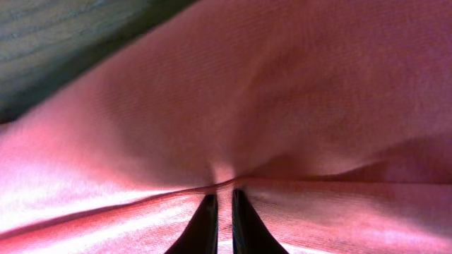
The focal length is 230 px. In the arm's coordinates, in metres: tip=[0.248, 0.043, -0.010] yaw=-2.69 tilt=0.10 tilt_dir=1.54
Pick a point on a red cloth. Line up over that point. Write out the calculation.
Red cloth: at (277, 98)
Spot straight below the gripper: (223, 206)
Gap right in the picture ~ 0.017 m
Gap up in the picture ~ 0.049 m
Picture right, in the arm's axes = (cos(yaw), sin(yaw)) = (cos(-2.69), sin(-2.69)) = (-0.900, -0.436)
Picture up, in the arm's axes = (-sin(yaw), cos(yaw)) = (0.436, -0.900)
Move = gap right * picture right + gap up * picture up = 0.017 * (-0.900, -0.436) + 0.049 * (0.436, -0.900) = (0.006, -0.052) m
New position = tip + move = (0.248, 0.043) + (0.006, -0.052) = (0.254, -0.009) m
Length of the move = sqrt(0.006**2 + (-0.052)**2) = 0.052 m
Lined up before moving (within 0.02 m)? 0.052 >= 0.02, so no
